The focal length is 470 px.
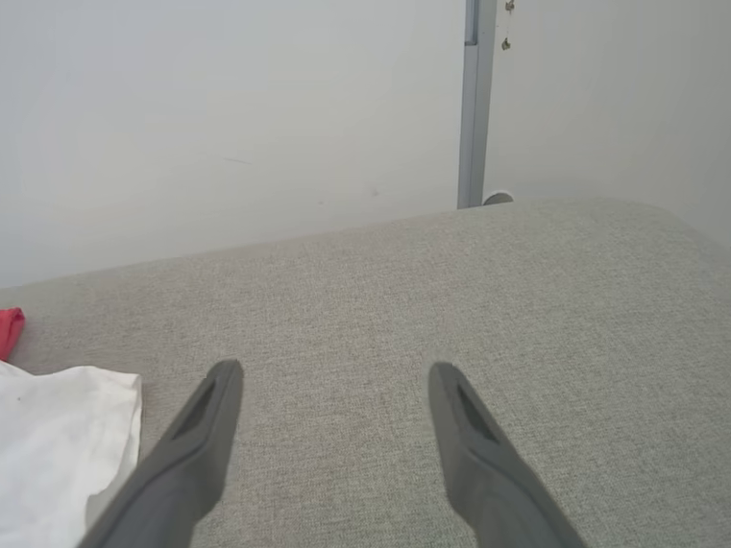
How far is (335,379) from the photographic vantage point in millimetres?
251

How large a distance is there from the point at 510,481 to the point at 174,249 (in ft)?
1.756

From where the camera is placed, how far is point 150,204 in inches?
20.25

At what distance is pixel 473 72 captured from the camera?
1.811ft

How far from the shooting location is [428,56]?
1.623 ft

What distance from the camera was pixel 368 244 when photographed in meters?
0.375

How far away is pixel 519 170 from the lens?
664mm

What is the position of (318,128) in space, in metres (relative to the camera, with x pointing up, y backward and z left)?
(0.155, -0.510, 0.050)

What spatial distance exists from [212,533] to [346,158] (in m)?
0.421

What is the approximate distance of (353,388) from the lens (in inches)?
9.68

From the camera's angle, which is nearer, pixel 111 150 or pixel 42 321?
pixel 42 321

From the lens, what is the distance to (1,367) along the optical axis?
0.210 meters

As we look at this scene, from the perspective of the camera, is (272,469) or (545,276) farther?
(545,276)

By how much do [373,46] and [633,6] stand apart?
326mm

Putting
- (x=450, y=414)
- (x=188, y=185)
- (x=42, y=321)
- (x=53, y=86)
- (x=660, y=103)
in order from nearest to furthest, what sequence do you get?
(x=450, y=414), (x=42, y=321), (x=53, y=86), (x=188, y=185), (x=660, y=103)

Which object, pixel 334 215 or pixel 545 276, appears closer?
pixel 545 276

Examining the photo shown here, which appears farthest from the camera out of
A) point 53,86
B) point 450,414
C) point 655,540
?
point 53,86

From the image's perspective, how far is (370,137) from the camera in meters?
0.528

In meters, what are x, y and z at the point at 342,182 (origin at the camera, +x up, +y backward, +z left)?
(0.104, -0.549, 0.026)

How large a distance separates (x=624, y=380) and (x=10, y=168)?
22.09 inches

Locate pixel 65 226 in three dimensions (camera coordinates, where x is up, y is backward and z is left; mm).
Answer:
(54, -505, 332)

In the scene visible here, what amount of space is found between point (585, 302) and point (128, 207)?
17.97 inches

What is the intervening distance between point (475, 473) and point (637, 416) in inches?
7.27
